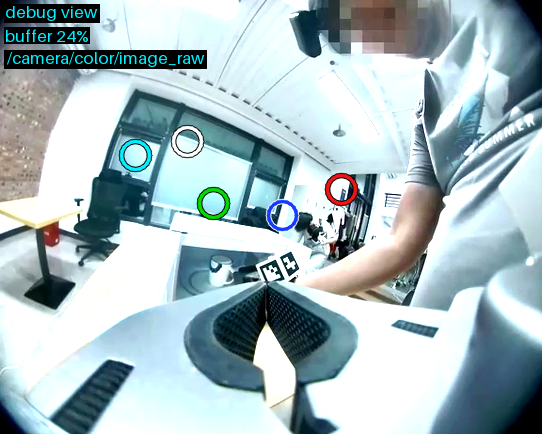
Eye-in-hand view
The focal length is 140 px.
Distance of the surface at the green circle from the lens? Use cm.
260 centimeters.
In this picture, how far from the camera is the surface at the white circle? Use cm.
213 centimeters.
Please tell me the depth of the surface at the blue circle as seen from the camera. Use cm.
324 centimeters.
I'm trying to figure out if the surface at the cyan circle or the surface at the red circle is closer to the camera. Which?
The surface at the cyan circle.
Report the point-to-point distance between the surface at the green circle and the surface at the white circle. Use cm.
124 centimeters.
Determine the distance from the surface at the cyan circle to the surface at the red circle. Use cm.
512 centimeters.
